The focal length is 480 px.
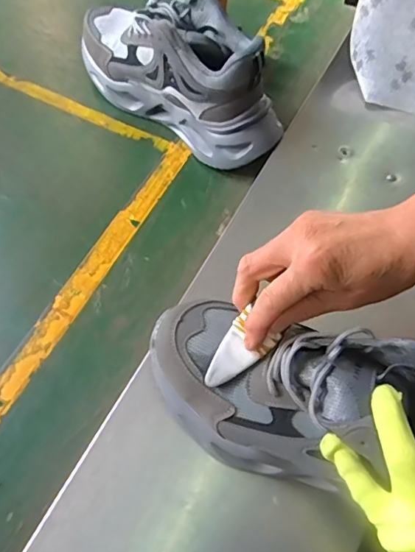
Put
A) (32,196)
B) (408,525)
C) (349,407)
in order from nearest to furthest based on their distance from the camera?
(408,525) → (349,407) → (32,196)

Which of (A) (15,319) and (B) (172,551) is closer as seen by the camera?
(B) (172,551)

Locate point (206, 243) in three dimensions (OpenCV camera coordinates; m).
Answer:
(-0.001, -0.033, 0.562)

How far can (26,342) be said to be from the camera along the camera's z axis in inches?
19.43

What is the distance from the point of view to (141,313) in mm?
511

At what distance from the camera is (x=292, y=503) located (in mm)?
384

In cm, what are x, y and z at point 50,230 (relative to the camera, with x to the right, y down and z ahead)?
(-18.7, -4.9, 57.4)

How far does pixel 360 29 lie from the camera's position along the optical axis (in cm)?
62.7

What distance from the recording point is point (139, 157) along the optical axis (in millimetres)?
636

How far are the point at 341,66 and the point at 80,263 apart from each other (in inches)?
16.94

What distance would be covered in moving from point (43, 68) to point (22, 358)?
452 mm

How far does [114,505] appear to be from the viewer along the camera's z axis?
1.240 feet

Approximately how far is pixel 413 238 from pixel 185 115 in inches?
14.91

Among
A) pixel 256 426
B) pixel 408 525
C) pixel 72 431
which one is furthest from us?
pixel 72 431

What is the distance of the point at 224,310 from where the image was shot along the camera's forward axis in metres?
0.390

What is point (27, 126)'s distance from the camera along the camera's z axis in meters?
0.657

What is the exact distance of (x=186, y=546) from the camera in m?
0.364

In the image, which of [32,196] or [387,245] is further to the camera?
[32,196]

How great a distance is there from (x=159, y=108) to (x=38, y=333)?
1.104 ft

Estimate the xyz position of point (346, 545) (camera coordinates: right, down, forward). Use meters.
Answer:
(0.114, 0.222, 0.368)

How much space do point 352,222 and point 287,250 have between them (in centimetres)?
4.8

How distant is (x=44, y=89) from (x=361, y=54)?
1.398 feet

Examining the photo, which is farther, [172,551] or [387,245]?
[172,551]
